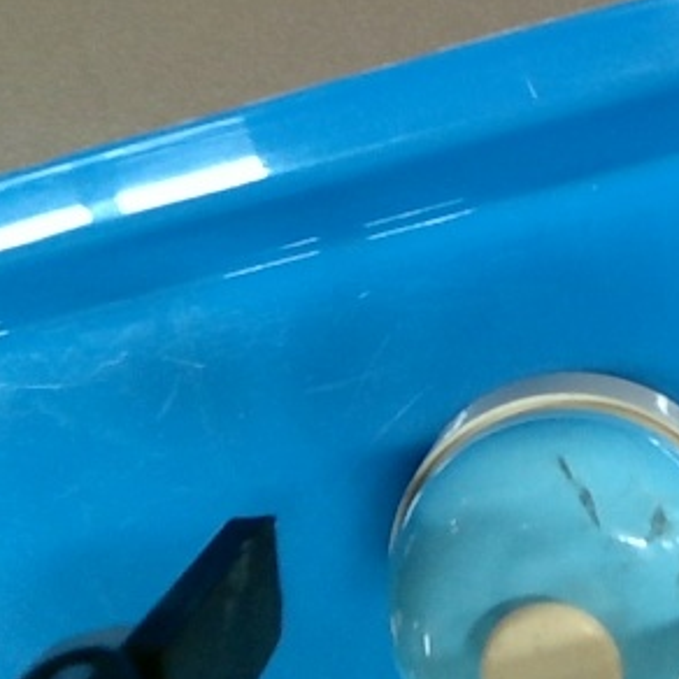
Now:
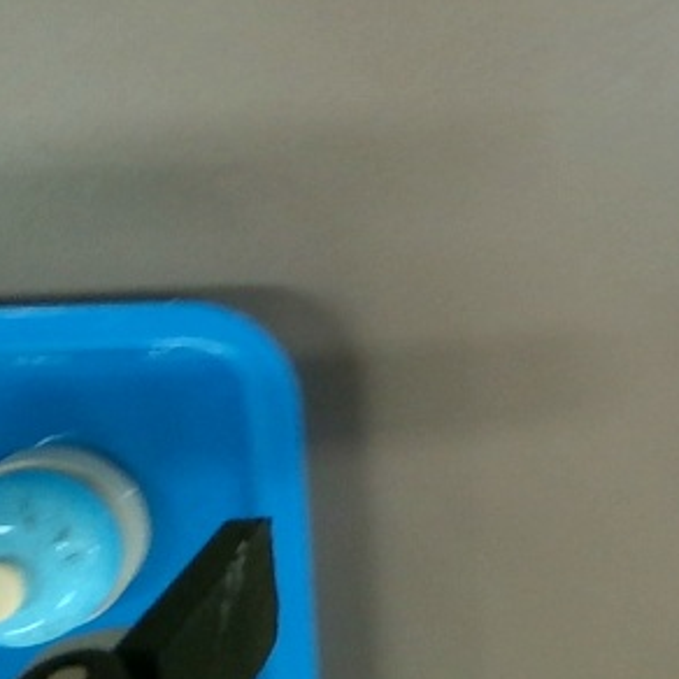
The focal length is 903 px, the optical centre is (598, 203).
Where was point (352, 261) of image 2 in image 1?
out of view
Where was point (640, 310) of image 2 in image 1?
out of view
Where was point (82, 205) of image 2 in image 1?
out of view
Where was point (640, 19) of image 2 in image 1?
out of view
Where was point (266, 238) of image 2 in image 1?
out of view
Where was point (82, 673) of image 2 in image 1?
on the gripper
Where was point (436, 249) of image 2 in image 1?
out of view
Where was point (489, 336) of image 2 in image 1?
out of view
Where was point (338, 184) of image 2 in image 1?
out of view
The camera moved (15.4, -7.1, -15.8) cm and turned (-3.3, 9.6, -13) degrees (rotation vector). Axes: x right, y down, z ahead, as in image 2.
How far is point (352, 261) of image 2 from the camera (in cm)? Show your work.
In image 1: out of view, so can't triangulate
Depth: about 32.9 cm
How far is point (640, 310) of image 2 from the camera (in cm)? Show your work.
In image 1: out of view, so can't triangulate
Depth: about 34.1 cm
